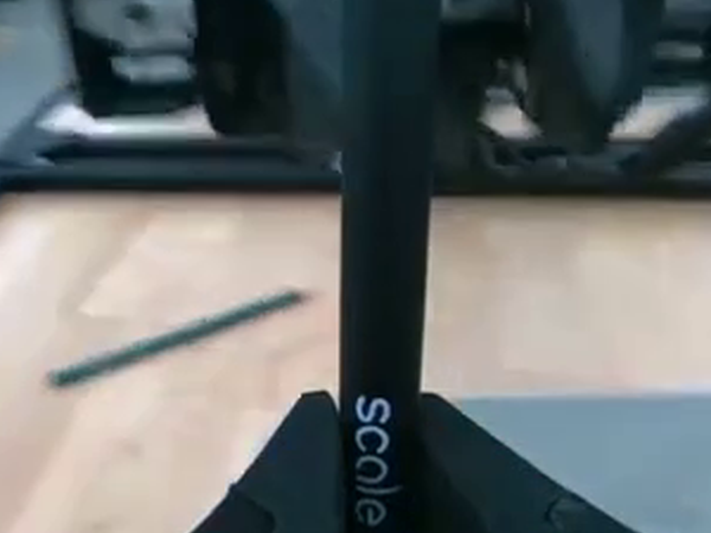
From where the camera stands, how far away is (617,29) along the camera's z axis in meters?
0.157

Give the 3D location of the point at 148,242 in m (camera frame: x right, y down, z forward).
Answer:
(-0.152, -0.017, 0.551)

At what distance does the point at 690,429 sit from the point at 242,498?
27.4 centimetres

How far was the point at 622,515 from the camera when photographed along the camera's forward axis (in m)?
0.333

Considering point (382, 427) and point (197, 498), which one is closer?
point (382, 427)

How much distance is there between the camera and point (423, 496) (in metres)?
0.087

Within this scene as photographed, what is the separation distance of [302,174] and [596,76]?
466 mm

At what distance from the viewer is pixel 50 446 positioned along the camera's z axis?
0.388 meters

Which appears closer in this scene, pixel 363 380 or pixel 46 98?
pixel 363 380

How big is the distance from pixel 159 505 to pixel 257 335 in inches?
5.17

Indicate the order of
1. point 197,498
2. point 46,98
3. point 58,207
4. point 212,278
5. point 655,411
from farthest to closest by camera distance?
point 46,98, point 58,207, point 212,278, point 197,498, point 655,411

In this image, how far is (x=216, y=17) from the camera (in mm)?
184

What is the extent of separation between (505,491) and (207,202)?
1.774ft

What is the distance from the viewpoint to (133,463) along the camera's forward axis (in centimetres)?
37.8

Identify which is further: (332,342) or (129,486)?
(332,342)

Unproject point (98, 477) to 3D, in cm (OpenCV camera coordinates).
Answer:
(-12.9, 10.5, 37.1)

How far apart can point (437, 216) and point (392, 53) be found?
1.603 ft

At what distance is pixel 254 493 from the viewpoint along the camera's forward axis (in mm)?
73

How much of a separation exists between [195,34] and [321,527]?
0.506ft

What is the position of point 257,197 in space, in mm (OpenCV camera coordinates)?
(-78, -53, 600)

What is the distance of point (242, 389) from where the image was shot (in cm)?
42.2

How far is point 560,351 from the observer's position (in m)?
0.444

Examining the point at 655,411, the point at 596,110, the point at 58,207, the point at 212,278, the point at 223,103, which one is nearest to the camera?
the point at 596,110
